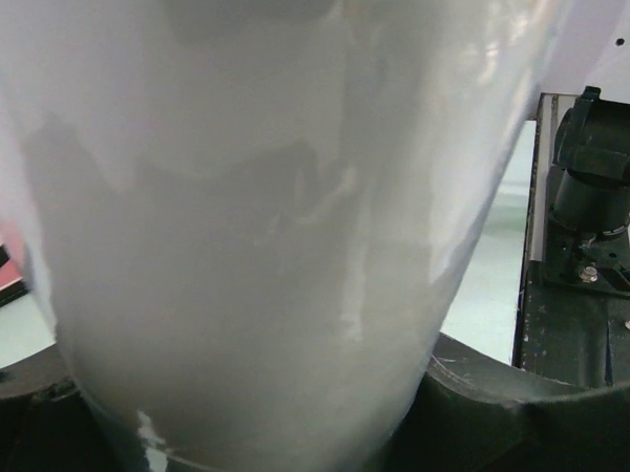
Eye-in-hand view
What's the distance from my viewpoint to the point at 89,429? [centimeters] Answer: approx. 7.1 centimeters
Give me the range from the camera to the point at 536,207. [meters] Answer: approx. 0.526 meters
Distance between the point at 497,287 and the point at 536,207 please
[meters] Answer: approx. 0.135 meters
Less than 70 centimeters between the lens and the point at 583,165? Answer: yes
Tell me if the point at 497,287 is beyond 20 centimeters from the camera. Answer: yes
